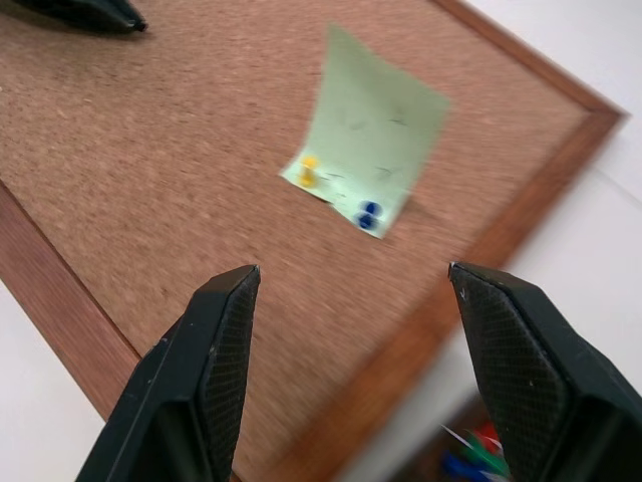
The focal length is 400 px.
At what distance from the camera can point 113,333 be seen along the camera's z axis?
0.13 meters

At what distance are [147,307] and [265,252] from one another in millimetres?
46

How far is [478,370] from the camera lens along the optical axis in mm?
92

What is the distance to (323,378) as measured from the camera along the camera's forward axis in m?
0.13

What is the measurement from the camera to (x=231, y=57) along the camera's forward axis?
19.9cm

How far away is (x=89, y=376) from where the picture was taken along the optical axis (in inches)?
4.75

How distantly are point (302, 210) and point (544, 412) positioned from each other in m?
0.12

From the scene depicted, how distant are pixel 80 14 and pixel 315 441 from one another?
214 millimetres

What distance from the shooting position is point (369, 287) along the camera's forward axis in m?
0.15

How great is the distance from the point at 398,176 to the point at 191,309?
113mm

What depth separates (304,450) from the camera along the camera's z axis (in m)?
0.12

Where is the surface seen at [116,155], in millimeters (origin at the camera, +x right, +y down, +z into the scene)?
(-83, -36, 162)

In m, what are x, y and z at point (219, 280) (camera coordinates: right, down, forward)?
(-0.023, 0.009, 0.094)

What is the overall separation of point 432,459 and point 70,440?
11.5 centimetres

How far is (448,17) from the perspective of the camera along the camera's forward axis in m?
0.25

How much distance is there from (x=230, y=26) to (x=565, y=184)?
19.3 cm

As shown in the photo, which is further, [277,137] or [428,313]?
[277,137]

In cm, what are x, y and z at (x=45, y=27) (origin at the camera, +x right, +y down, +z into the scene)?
(-13.1, -10.4, 18.8)

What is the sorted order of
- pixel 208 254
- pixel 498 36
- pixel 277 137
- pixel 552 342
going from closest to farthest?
pixel 552 342 → pixel 208 254 → pixel 277 137 → pixel 498 36

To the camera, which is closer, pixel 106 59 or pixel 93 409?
pixel 93 409

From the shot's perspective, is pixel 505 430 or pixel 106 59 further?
pixel 106 59

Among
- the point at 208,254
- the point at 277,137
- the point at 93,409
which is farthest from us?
the point at 277,137

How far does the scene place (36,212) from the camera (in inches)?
5.69
